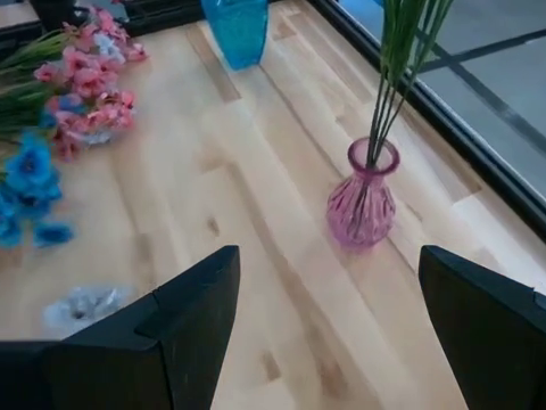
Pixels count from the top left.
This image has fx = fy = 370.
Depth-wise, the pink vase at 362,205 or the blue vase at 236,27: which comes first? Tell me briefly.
The pink vase is closer to the camera.
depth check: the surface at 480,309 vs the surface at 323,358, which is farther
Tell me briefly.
The surface at 323,358, it's more distant.
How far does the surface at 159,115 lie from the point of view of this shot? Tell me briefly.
46.2 centimeters, roughly.
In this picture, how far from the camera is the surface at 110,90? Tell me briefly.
That's 44.3 centimeters.
